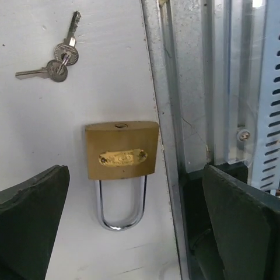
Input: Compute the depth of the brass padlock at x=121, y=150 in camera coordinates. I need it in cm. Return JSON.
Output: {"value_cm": 17}
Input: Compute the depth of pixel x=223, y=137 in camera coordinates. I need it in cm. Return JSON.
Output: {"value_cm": 21}
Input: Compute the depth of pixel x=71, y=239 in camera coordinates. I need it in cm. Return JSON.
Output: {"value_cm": 23}
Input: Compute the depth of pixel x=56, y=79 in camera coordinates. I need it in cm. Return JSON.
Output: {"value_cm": 16}
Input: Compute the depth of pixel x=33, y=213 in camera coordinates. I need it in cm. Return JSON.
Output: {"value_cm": 10}
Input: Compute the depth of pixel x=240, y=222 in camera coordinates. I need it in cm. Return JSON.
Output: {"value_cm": 9}
